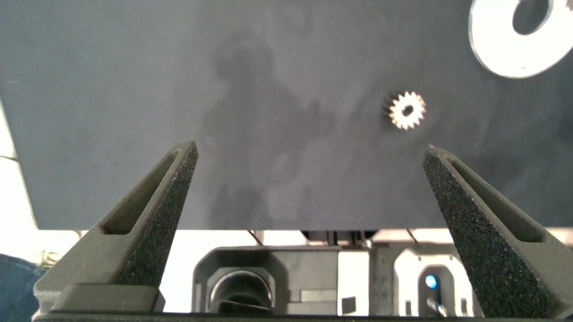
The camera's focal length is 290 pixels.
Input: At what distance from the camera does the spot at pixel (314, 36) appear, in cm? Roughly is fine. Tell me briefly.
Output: The estimated depth of the spot at pixel (314, 36) from the camera is 32 cm.
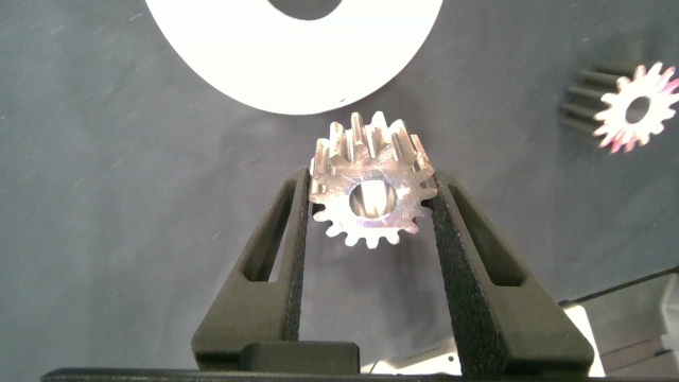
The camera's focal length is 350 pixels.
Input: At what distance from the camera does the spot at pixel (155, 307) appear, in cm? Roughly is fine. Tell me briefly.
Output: The estimated depth of the spot at pixel (155, 307) from the camera is 23 cm.
